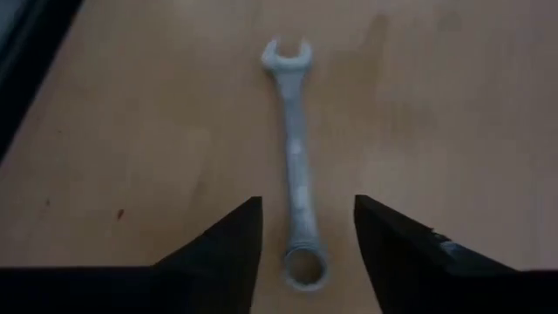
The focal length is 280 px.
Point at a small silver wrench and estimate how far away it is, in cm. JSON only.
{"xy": [295, 166], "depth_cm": 15.5}
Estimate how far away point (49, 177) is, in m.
0.168
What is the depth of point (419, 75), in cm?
16.1
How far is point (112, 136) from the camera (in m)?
0.171
